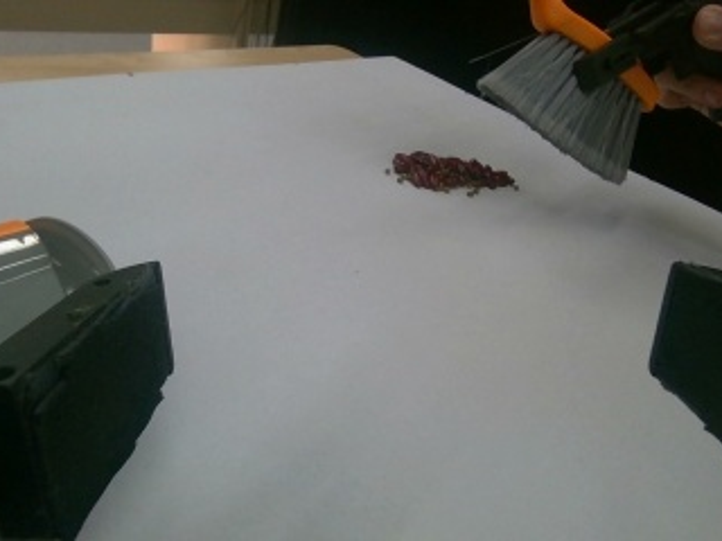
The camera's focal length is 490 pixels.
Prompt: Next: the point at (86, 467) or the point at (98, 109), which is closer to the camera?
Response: point at (86, 467)

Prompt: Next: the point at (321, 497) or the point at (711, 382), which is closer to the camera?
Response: point at (711, 382)

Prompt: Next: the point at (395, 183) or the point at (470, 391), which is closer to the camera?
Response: point at (470, 391)

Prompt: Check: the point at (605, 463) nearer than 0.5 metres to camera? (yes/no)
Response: Yes

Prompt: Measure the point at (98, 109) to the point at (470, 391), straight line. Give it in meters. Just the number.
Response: 0.321

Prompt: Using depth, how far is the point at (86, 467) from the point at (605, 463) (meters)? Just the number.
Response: 0.218

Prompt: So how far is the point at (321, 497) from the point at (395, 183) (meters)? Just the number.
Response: 0.259

